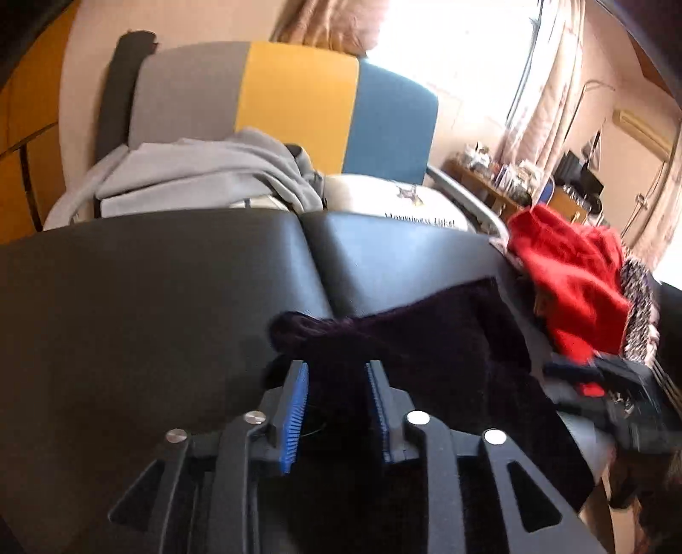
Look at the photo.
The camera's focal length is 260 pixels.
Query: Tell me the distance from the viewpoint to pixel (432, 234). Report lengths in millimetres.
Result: 471 millimetres
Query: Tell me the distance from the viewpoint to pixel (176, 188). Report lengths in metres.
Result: 0.489 metres
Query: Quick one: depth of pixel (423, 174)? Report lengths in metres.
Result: 1.050 metres
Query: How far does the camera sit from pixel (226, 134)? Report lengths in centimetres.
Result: 70.0 centimetres
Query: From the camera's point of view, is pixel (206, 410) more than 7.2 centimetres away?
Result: Yes
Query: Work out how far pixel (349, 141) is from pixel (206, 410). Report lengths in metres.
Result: 0.947 metres
